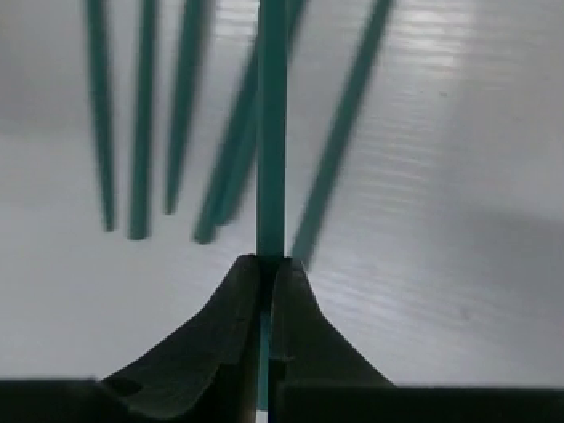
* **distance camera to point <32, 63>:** 29.7 cm
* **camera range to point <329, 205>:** 24.4 cm
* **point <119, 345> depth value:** 31.0 cm
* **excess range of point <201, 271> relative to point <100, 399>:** 24.2 cm
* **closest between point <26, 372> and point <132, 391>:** Point <132, 391>
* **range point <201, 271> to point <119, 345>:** 6.7 cm
